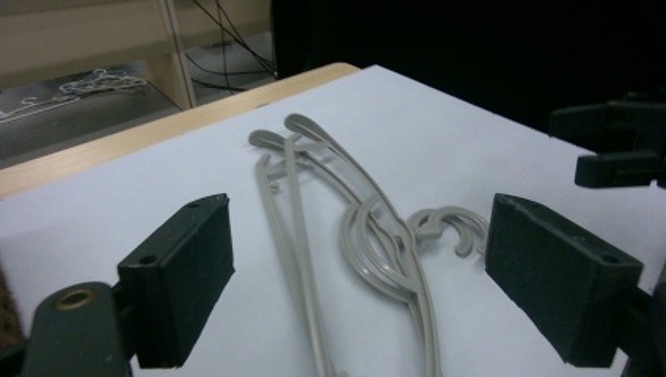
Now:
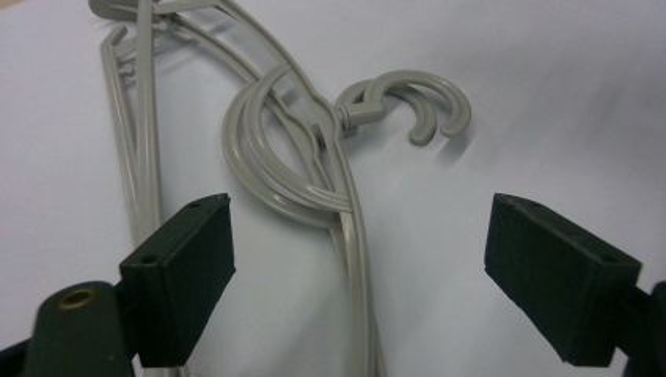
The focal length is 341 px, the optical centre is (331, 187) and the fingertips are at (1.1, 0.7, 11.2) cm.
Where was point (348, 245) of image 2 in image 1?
[422, 313]
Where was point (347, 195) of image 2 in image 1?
[420, 283]
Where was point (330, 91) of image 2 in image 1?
[406, 215]
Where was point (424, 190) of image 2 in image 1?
[465, 287]
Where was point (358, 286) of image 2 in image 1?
[428, 334]
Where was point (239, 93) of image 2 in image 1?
[346, 209]
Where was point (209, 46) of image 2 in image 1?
[324, 173]
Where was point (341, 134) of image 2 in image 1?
[415, 244]
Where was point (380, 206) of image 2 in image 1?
[440, 294]
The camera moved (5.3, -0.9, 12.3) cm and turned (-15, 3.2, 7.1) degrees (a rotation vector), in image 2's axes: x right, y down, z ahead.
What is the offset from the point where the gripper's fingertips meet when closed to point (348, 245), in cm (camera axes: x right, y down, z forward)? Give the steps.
Same point in image 1: (422, 313)
Lens distortion: small
With the camera's turn undone = (422, 313) rotated by (15, -3.2, -7.1) degrees = (406, 208)
Shift in x = 406 - 348 = 58 px
Pixels from centre = 406 - 331 = 75 px
Depth = (focal length * move right - pixels from centre * move ahead) / shift = (341 * 5.3 - 75 * 12.3) / 58 = (1807.3 - 922.5) / 58 = 884.8 / 58 = 15.3 cm
Right of the camera = (x - centre x) * depth / focal length = (348 - 331) * 15.3 / 341 = 0.8 cm
Down from the camera = (y - centre y) * depth / focal length = (245 - 187) * 15.3 / 341 = 2.6 cm
Offset = (right, down, depth) - fingertips = (0.8, 2.6, 15.3) - (1.1, 0.7, 11.2) = (-0.3, 1.9, 4.1) cm
Would closing now pinch that exact spot? no
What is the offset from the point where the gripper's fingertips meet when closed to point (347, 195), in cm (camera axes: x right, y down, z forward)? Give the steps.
Same point in image 1: (420, 283)
Lens distortion: small
With the camera's turn undone = (420, 283) rotated by (15, -3.2, -7.1) degrees = (403, 181)
Shift in x = 403 - 347 = 56 px
Pixels from centre = 403 - 331 = 72 px
Depth = (focal length * move right - pixels from centre * move ahead) / shift = (341 * 5.3 - 72 * 12.3) / 56 = (1807.3 - 885.6) / 56 = 921.7 / 56 = 16.5 cm
Right of the camera = (x - centre x) * depth / focal length = (347 - 331) * 16.5 / 341 = 0.8 cm
Down from the camera = (y - centre y) * depth / focal length = (195 - 187) * 16.5 / 341 = 0.4 cm
Offset = (right, down, depth) - fingertips = (0.8, 0.4, 16.5) - (1.1, 0.7, 11.2) = (-0.3, -0.3, 5.3) cm
Would closing now pinch that exact spot? no
